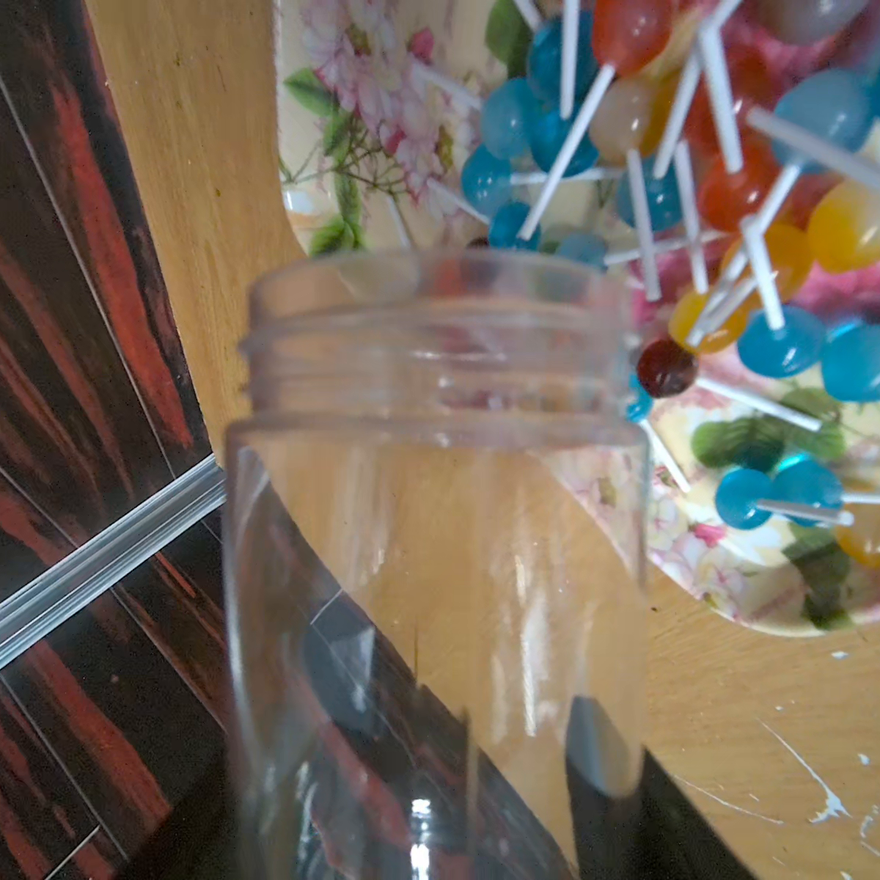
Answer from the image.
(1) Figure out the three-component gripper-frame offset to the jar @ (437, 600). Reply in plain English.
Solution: It's 0.1 inches right, 1.9 inches up and 0.8 inches back.
